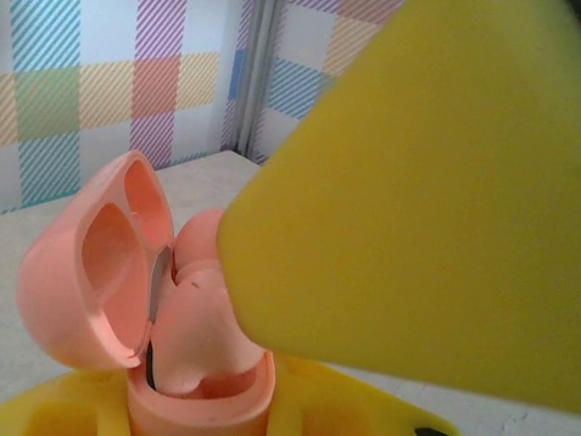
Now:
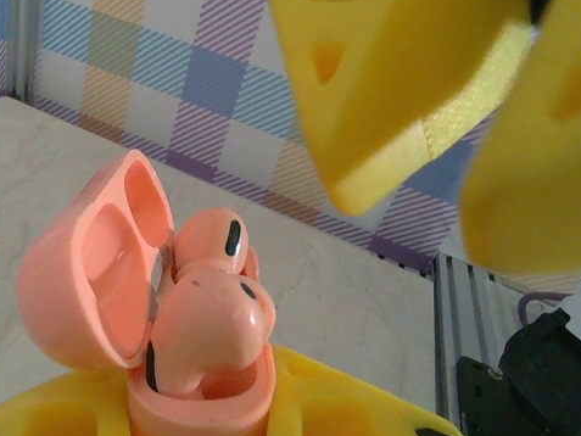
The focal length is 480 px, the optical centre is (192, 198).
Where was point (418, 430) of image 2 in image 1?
on the gripper
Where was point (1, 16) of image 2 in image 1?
[235, 78]
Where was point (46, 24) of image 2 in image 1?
[274, 86]
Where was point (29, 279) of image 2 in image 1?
on the gripper
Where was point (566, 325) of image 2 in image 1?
out of view
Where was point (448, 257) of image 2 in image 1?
out of view
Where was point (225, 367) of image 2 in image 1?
moved
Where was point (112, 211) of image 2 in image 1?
moved
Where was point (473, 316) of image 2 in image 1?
out of view
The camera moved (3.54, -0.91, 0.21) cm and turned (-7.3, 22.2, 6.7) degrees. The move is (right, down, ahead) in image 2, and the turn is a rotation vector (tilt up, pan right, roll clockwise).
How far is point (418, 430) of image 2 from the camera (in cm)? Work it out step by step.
In image 1: it moves with the camera, so can't triangulate
Depth ≈ 6.0 cm
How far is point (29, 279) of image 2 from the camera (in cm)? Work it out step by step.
In image 1: it moves with the camera, so can't triangulate
Depth ≈ 6.0 cm
